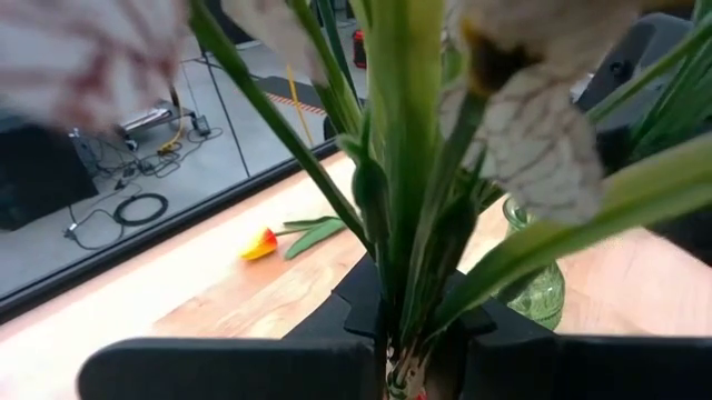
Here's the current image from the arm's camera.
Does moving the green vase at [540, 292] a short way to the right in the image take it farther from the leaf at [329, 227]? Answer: yes
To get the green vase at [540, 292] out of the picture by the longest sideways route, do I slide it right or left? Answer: left
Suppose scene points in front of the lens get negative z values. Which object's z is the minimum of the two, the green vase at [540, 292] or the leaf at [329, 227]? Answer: the leaf
